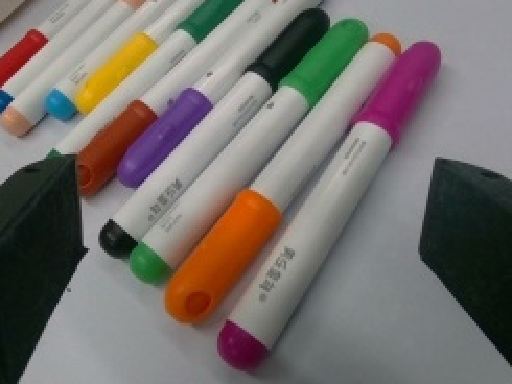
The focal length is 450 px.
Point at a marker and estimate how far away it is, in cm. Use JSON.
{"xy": [260, 316], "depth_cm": 13.2}
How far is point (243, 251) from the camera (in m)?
0.15
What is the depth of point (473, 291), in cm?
8.3
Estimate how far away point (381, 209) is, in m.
0.15
